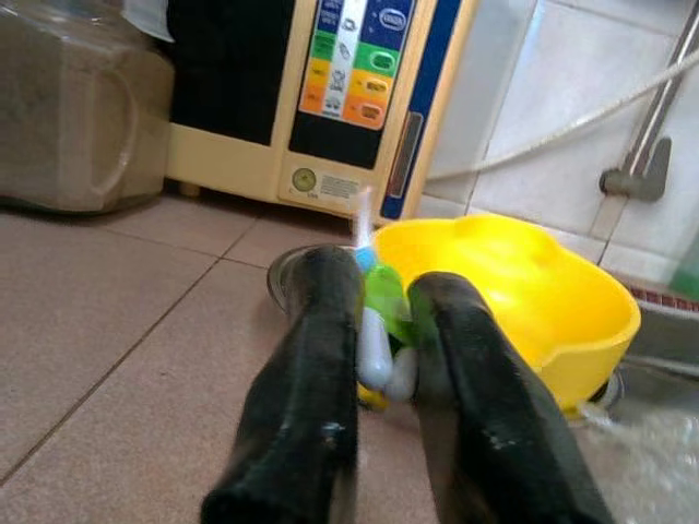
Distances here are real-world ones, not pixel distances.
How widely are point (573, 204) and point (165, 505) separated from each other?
1.815ft

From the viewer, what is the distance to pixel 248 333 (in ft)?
0.675

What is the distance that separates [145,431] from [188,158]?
25.9cm

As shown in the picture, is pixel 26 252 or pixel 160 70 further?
pixel 160 70

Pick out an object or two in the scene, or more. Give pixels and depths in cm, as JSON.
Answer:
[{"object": "joint", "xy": [380, 307], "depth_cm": 10.1}]

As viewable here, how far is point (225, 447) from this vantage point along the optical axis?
5.47 inches

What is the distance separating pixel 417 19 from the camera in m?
0.325

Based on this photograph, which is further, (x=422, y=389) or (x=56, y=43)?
(x=56, y=43)

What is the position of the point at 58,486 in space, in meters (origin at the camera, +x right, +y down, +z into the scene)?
(-0.077, 0.059, 0.113)

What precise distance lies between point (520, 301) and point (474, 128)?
1.127 feet

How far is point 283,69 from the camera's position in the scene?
1.078 ft

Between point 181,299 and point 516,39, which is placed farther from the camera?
point 516,39

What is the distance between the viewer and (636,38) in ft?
1.611

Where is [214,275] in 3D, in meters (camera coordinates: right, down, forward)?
(-0.080, 0.009, 0.254)

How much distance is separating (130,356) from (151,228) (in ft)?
0.490

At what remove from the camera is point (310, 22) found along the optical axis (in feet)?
1.049

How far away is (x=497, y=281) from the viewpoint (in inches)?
9.13

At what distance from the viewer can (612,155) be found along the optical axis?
526mm
